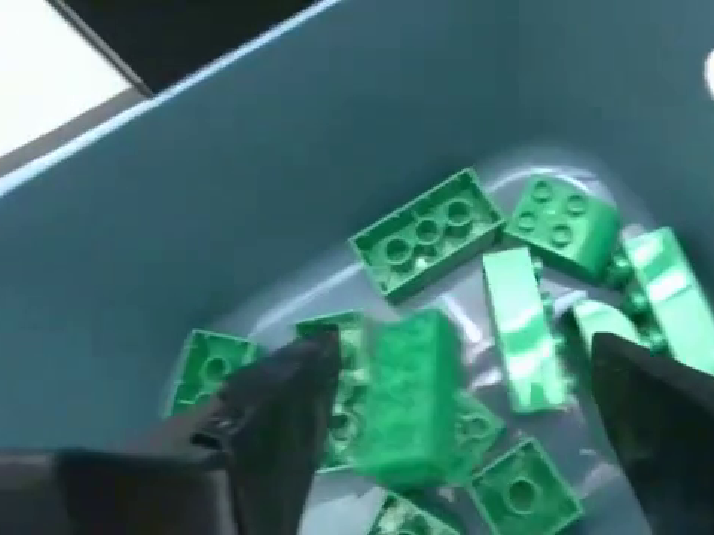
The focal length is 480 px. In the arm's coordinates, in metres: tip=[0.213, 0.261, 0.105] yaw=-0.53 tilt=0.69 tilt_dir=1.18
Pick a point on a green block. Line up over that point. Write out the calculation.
Green block: pixel (435, 232)
Spot straight below the gripper: (480, 396)
Gap right in the picture: about -0.018 m
Gap up in the picture: about 0.072 m
Picture right, in the arm's axes = (cos(yaw), sin(yaw)) = (cos(-0.53), sin(-0.53)) = (0.863, -0.506)
Picture up, in the arm's axes = (-sin(yaw), cos(yaw)) = (0.506, 0.863)
Move = gap right * picture right + gap up * picture up = -0.018 * (0.863, -0.506) + 0.072 * (0.506, 0.863) = (0.021, 0.071) m
New position = tip + move = (0.213, 0.261) + (0.021, 0.071) = (0.234, 0.332) m
Length of the move = sqrt(0.021^2 + 0.071^2) = 0.074 m
Lined up before the move (within 0.02 m)? 0.074 >= 0.02, so no
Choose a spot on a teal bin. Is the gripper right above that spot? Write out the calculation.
Teal bin: pixel (158, 235)
Spot straight below the gripper: (480, 396)
Gap right in the picture: about -0.117 m
Gap up in the picture: about 0.055 m
Picture right, in the arm's axes = (cos(yaw), sin(yaw)) = (cos(-0.53), sin(-0.53)) = (0.863, -0.506)
Picture up, in the arm's axes = (-sin(yaw), cos(yaw)) = (0.506, 0.863)
Move = gap right * picture right + gap up * picture up = -0.117 * (0.863, -0.506) + 0.055 * (0.506, 0.863) = (-0.073, 0.107) m
New position = tip + move = (0.213, 0.261) + (-0.073, 0.107) = (0.140, 0.368) m
Length of the move = sqrt((-0.073)^2 + 0.107^2) = 0.130 m
Lined up (within 0.02 m)? 0.130 >= 0.02, so no
